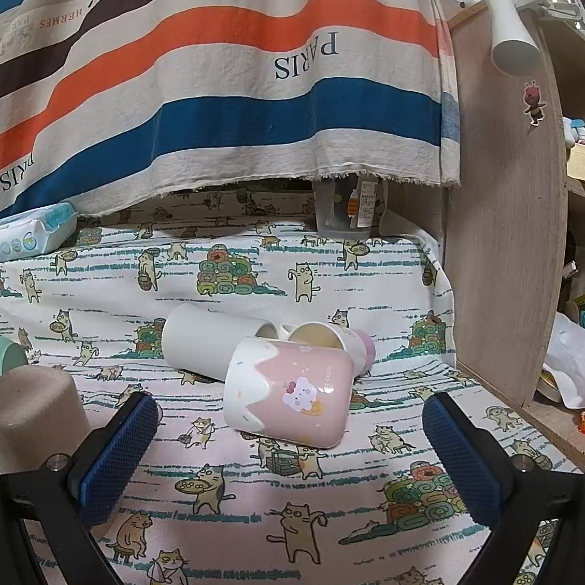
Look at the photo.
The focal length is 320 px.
breadth of the smaller pink-based cup @ 286,390: 93 mm
farther target (the smaller pink-based cup @ 286,390, the white cup @ 200,339): the white cup
the white cup @ 200,339–the smaller pink-based cup @ 286,390 distance: 142 mm
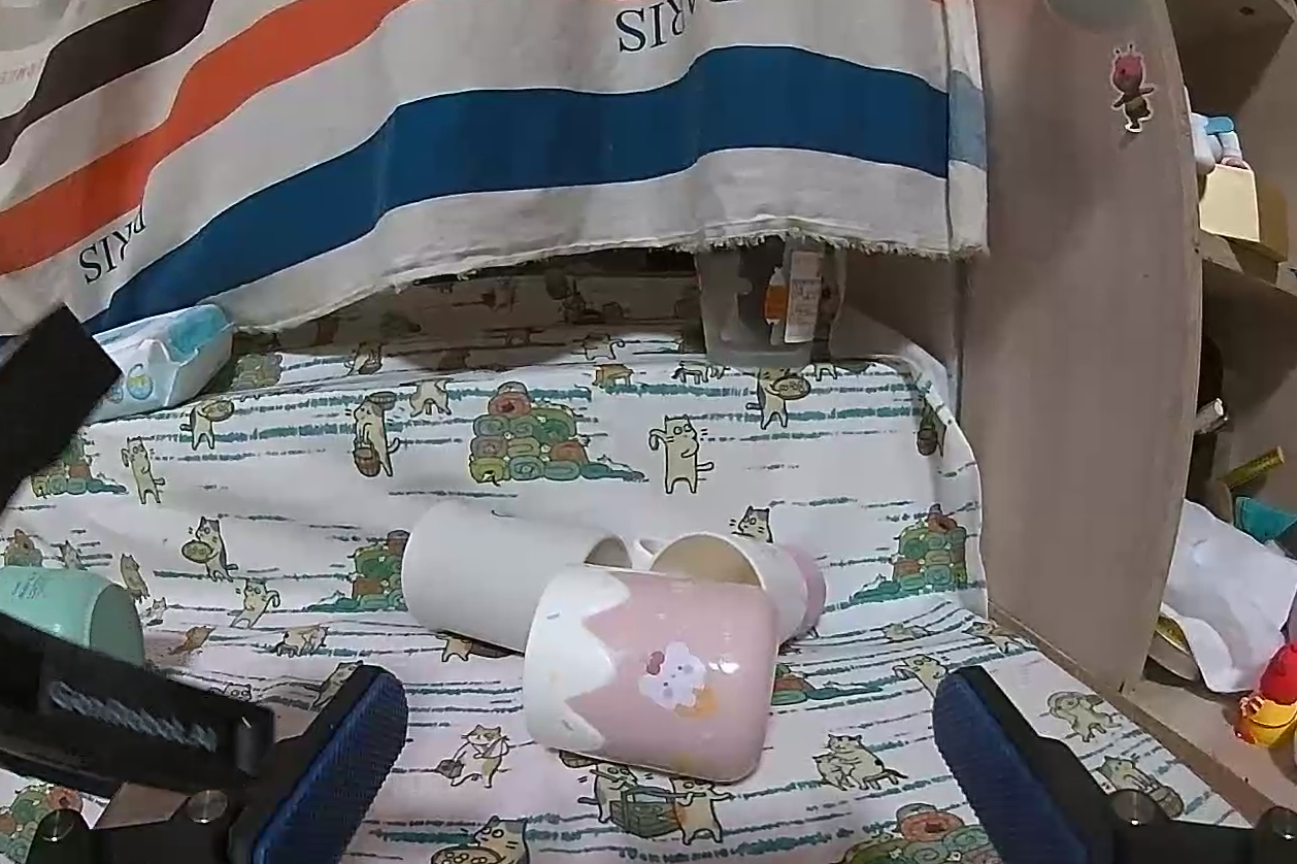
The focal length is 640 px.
farther target (the white cup @ 479,570, the smaller pink-based cup @ 640,667): the white cup
the smaller pink-based cup @ 640,667–the white cup @ 479,570 distance: 139 mm
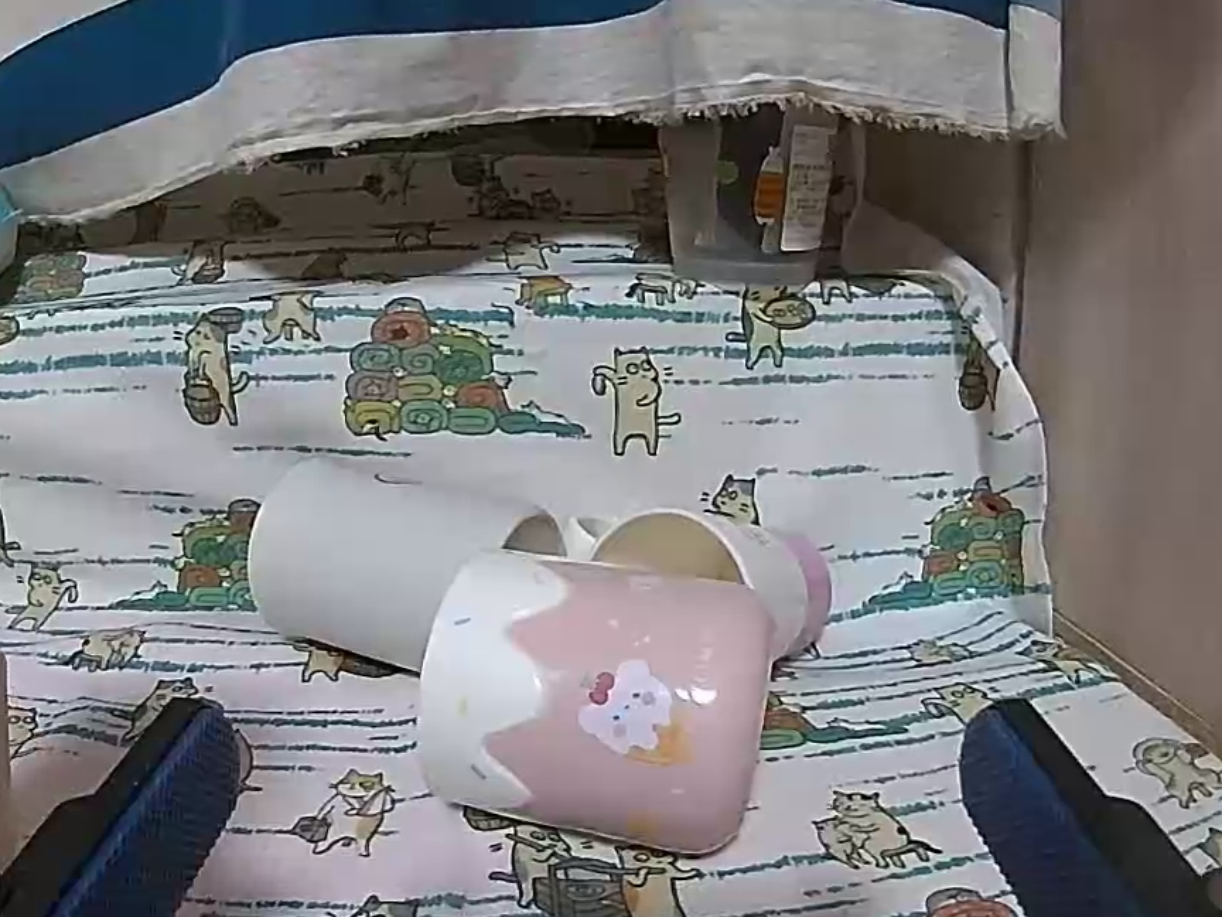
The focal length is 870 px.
farther target (the smaller pink-based cup @ 598,701, the white cup @ 355,555): the white cup
the white cup @ 355,555–the smaller pink-based cup @ 598,701 distance: 144 mm
